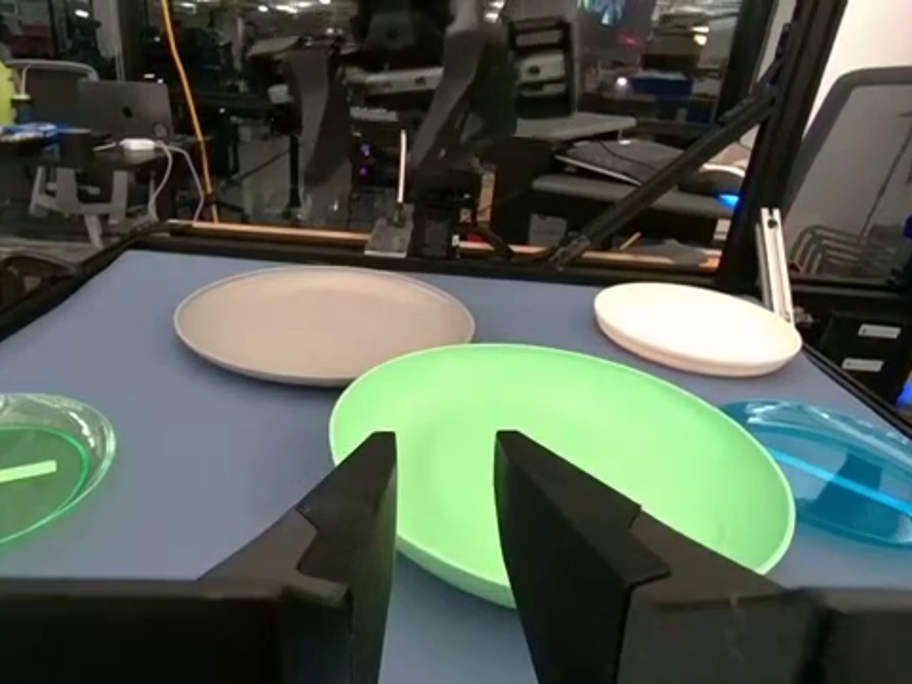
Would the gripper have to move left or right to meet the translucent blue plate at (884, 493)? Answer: right
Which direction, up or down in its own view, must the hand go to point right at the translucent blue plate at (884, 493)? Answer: down
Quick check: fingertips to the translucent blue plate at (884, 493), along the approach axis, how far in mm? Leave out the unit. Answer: 237
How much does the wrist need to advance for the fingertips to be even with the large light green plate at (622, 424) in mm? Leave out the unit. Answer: 292
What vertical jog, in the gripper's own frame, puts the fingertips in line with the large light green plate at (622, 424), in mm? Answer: 141 down
